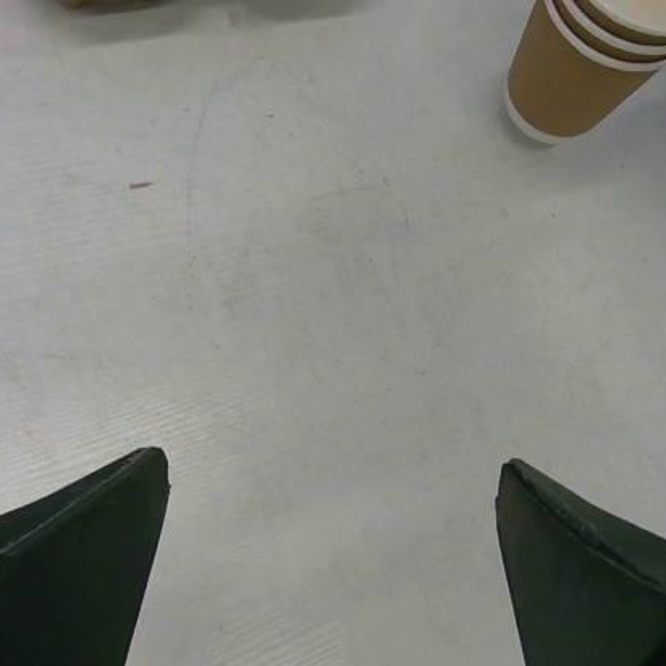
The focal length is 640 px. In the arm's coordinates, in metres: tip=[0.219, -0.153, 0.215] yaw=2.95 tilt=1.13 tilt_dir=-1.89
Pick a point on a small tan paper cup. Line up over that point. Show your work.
Small tan paper cup: at (564, 84)
Going straight down, the gripper lands at: (252, 508)
Offset right in the image ≈ 0.148 m
Offset up in the image ≈ 0.220 m
Image right, in the arm's axes = (cos(yaw), sin(yaw)) = (cos(2.95), sin(2.95)) = (-0.982, 0.190)
Image up, in the arm's axes = (-sin(yaw), cos(yaw)) = (-0.190, -0.982)
Move = offset right × image right + offset up × image up = 0.148 × (-0.982, 0.190) + 0.220 × (-0.190, -0.982) = (-0.187, -0.188) m
Target = tip + move = (0.219, -0.153) + (-0.187, -0.188) = (0.032, -0.341) m
Distance to move = √((-0.187)² + (-0.188)²) = 0.265 m
Lined up to begin with (within 0.02 m)? 0.265 ≥ 0.02, so no
